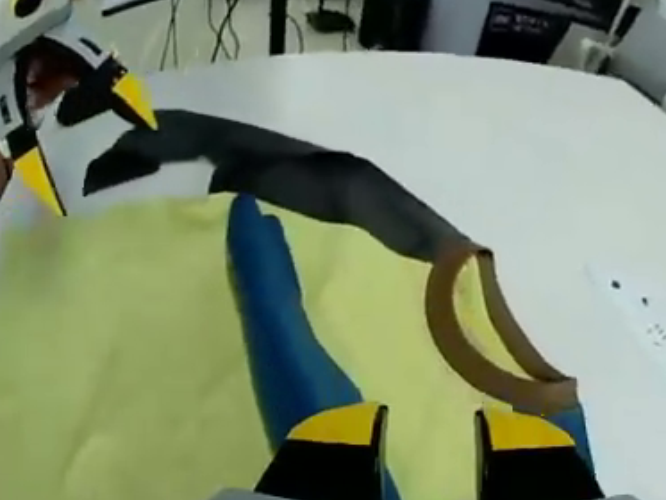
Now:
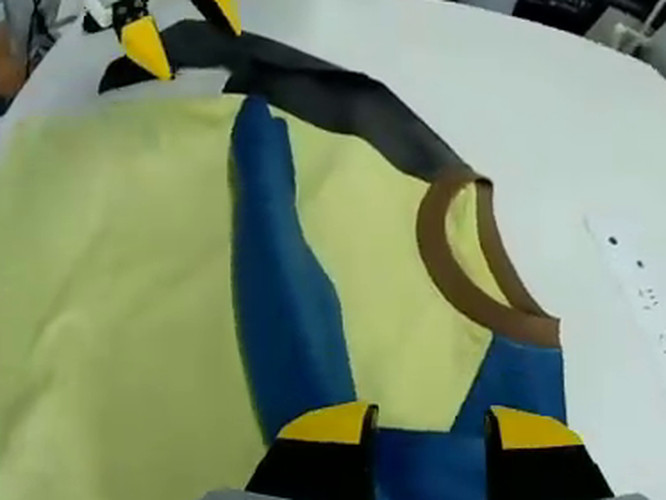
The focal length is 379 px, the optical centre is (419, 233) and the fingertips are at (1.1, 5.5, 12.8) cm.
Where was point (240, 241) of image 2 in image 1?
[254, 352]
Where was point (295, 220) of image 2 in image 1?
[305, 323]
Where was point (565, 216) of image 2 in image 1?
[566, 270]
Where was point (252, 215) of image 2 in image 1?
[261, 324]
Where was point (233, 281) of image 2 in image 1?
[254, 393]
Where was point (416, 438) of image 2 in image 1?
out of view
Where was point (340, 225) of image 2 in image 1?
[350, 321]
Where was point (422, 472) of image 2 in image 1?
out of view
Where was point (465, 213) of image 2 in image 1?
[470, 289]
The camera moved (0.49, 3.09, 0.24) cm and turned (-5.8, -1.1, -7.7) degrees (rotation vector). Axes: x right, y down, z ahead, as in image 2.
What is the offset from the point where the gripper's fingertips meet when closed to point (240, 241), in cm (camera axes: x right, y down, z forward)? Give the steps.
In image 1: (254, 352)
Lens distortion: too large to triangulate
Depth ~ 19.2 cm
Right of the camera ~ -9.9 cm
Down from the camera ~ 0.5 cm
Offset = (right, down, depth) - fingertips = (-9.9, 0.5, 19.2) - (1.1, 5.5, 12.8) = (-11.0, -5.0, 6.4) cm
Between the fingers? no
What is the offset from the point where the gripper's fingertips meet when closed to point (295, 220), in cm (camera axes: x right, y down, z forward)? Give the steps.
In image 1: (305, 323)
Lens distortion: too large to triangulate
Depth ~ 20.9 cm
Right of the camera ~ -7.1 cm
Down from the camera ~ -0.8 cm
Offset = (right, down, depth) - fingertips = (-7.1, -0.8, 20.9) - (1.1, 5.5, 12.8) = (-8.2, -6.3, 8.1) cm
Between the fingers? no
